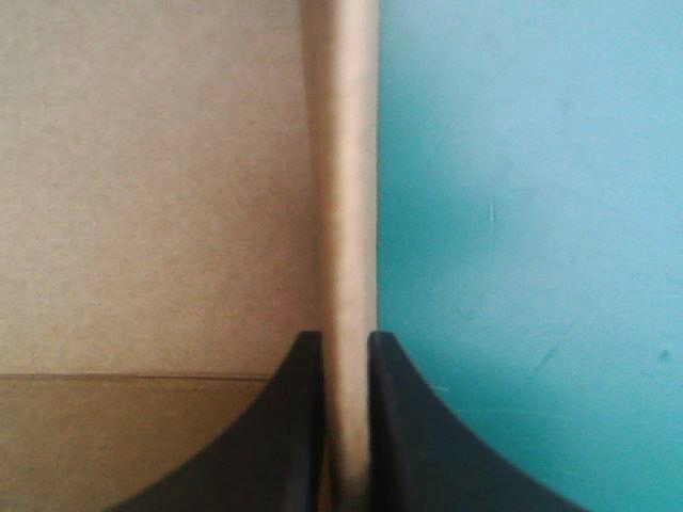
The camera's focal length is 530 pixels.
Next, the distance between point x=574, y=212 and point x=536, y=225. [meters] That's roughly 0.012 meters.
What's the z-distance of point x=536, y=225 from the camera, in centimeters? Roughly 17.1 centimeters.
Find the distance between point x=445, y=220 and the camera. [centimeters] Point x=445, y=220 sits about 17.3 centimeters away.
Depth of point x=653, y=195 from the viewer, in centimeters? Close to 16.6 centimeters.
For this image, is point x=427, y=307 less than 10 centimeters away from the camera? No
